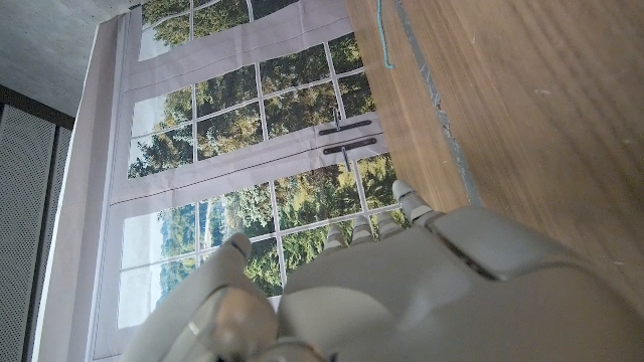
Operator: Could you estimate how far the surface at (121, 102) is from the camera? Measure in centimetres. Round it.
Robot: about 70 centimetres
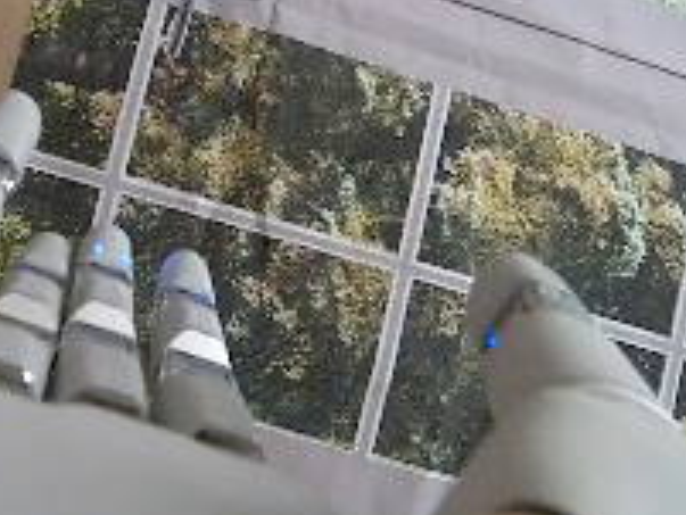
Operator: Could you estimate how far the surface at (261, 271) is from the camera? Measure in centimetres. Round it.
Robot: about 50 centimetres
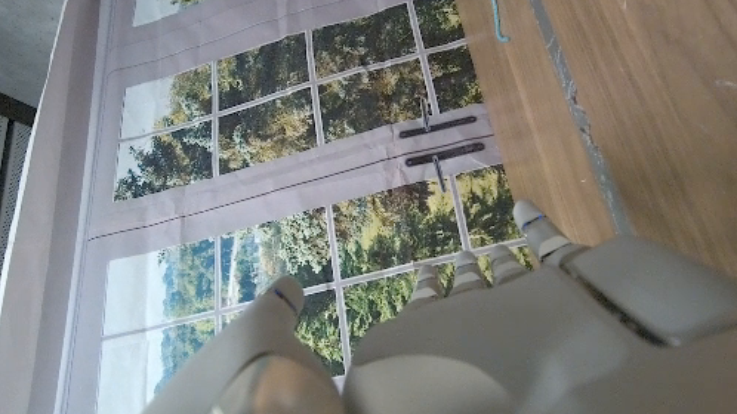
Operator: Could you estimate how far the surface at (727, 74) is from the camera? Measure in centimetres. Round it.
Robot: about 11 centimetres
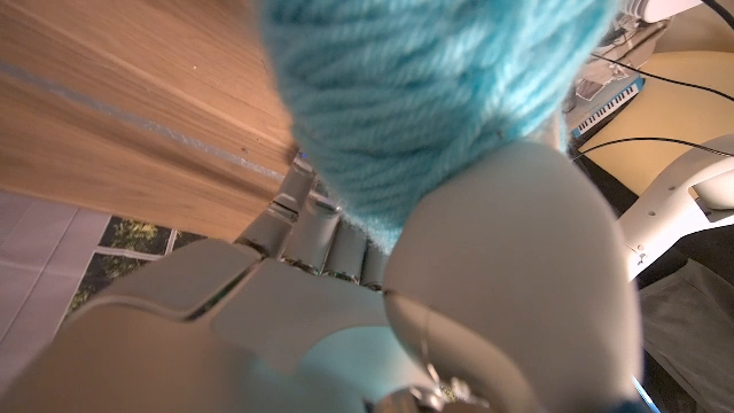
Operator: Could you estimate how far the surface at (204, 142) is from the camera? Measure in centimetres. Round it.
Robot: about 49 centimetres
